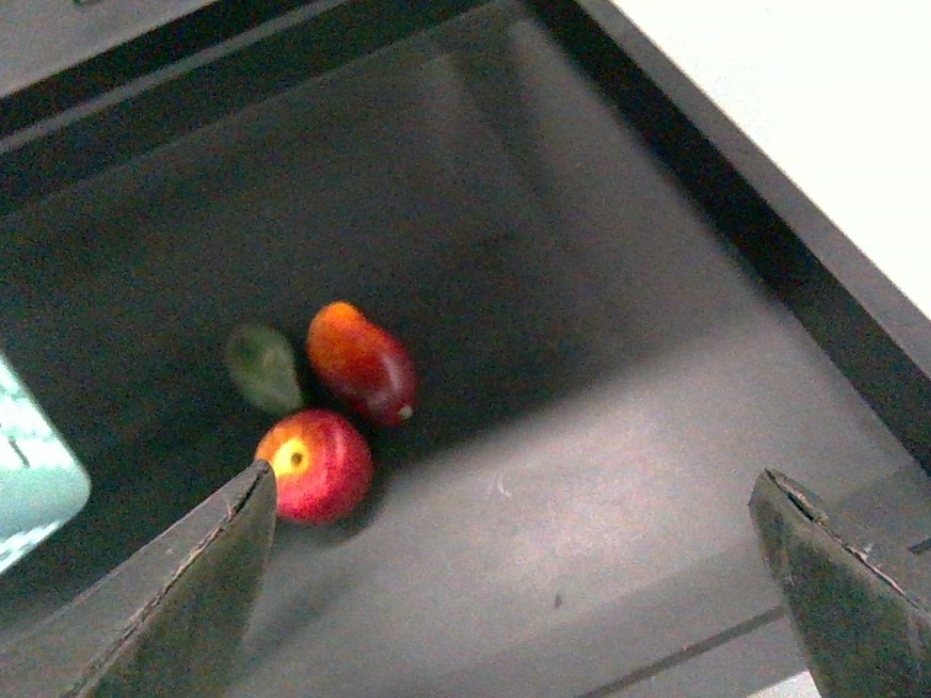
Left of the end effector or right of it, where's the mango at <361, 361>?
left
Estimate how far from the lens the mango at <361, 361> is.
about 0.425 m
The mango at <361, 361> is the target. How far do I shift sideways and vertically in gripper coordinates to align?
left by 0.085 m and down by 0.147 m
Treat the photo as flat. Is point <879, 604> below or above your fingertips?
below
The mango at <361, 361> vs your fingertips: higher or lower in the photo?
higher
